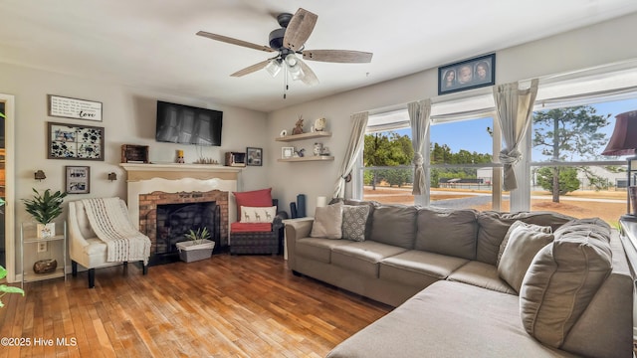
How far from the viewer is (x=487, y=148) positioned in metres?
3.17

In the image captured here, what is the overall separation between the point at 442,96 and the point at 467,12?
1196 mm

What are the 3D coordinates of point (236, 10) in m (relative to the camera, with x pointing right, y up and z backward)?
(-0.62, 1.28, -2.23)

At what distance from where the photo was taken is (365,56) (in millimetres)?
2299

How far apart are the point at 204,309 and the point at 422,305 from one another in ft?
6.59

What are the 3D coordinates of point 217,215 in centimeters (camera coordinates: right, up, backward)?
(-172, -62, -502)

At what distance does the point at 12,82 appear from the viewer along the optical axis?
340 centimetres

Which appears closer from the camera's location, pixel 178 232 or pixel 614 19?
pixel 614 19

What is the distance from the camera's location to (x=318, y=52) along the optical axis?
2.26 meters

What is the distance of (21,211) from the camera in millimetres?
3457

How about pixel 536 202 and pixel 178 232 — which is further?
pixel 178 232

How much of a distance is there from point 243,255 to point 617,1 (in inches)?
190

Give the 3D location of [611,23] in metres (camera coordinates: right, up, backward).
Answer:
(2.36, 1.25, -2.37)

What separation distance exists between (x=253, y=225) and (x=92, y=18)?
3.14m

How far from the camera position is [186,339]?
2242 millimetres

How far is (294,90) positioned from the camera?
432 cm

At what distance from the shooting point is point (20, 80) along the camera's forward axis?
345 cm

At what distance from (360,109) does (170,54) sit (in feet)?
7.95

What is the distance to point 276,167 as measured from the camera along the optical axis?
5625 millimetres

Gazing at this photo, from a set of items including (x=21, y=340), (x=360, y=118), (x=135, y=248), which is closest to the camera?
(x=21, y=340)

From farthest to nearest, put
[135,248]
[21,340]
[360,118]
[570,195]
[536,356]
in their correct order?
[360,118] > [135,248] > [570,195] > [21,340] > [536,356]

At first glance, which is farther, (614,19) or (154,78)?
(154,78)

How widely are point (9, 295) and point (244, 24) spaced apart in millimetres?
3599
